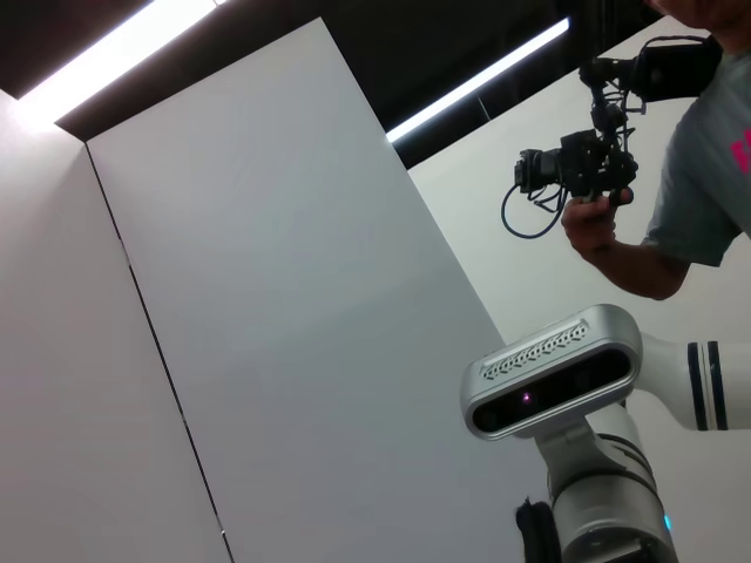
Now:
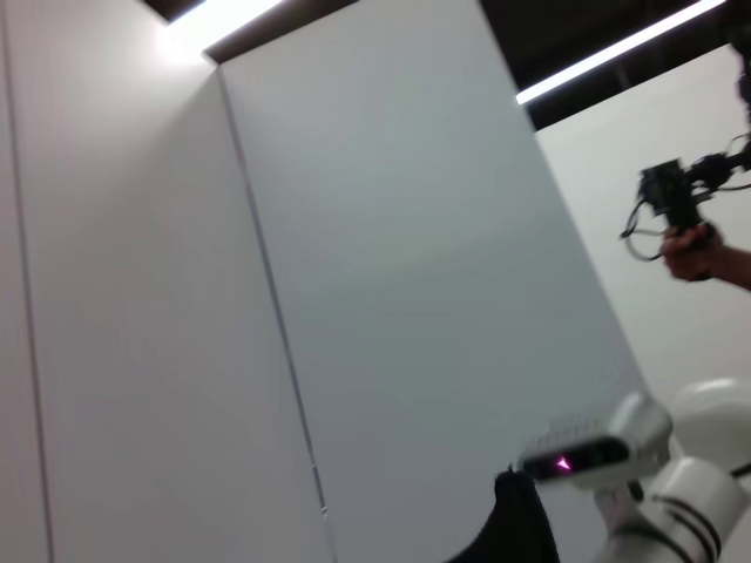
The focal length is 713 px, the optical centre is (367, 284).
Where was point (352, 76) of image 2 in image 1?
[230, 143]
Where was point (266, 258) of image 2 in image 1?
[160, 336]
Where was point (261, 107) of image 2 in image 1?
[137, 180]
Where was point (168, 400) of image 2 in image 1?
[70, 512]
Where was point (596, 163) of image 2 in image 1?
[470, 193]
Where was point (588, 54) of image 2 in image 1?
[449, 90]
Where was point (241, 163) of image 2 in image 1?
[122, 240]
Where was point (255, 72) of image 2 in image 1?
[127, 145]
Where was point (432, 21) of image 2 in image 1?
[304, 84]
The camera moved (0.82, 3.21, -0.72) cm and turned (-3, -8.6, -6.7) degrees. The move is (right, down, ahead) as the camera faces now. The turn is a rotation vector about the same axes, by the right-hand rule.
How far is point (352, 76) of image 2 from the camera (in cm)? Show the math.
In image 1: (230, 143)
Lens distortion: small
Corrected for the turn = (230, 143) rotated by (3, 8.6, 6.7) degrees = (357, 97)
Parallax in y = 97 - 76 = 21 px
Pixels from centre = 97 - 284 = -187 px
Depth = (focal length * move down - pixels from centre * move ahead) / parallax = (713 * 3.21 - (-187) * (-0.72)) / 21 = (2288.73 - 134.64) / 21 = 2154.09 / 21 = 102.6 cm
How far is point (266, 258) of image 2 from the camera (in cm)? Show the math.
In image 1: (160, 336)
Lens distortion: small
Corrected for the turn = (160, 336) rotated by (3, 8.6, 6.7) degrees = (270, 280)
Parallax in y = 280 - 258 = 22 px
Pixels from centre = 280 - 284 = -4 px
Depth = (focal length * move down - pixels from centre * move ahead) / parallax = (713 * 3.21 - (-4) * (-0.72)) / 22 = (2288.73 - 2.88) / 22 = 2285.85 / 22 = 103.9 cm
